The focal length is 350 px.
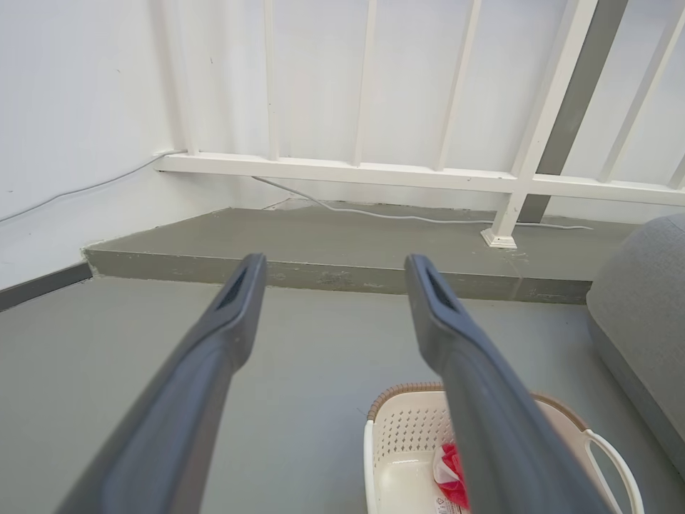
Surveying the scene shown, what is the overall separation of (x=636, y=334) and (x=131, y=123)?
1022 millimetres

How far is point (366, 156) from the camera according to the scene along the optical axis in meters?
1.047

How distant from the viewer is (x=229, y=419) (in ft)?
1.832

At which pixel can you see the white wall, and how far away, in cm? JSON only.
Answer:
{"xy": [9, 107], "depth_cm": 54.7}

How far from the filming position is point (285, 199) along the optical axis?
3.417 ft

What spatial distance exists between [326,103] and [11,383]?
0.936 m

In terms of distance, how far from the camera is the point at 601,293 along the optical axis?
0.662m

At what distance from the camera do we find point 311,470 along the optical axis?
20.11 inches

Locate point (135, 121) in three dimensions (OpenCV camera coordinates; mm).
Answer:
(-442, -292, 701)

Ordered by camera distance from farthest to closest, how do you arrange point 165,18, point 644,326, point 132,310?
point 132,310 → point 165,18 → point 644,326

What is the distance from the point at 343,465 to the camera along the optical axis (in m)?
0.522

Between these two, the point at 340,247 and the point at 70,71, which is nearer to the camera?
the point at 70,71

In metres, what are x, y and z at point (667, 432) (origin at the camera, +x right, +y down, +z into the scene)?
(0.487, 0.263, 0.525)

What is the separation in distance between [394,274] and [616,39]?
797mm

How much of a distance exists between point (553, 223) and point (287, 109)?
85.6cm

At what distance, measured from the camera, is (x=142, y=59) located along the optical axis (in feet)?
2.148

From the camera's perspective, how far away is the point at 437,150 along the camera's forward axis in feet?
2.626

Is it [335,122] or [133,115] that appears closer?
[133,115]
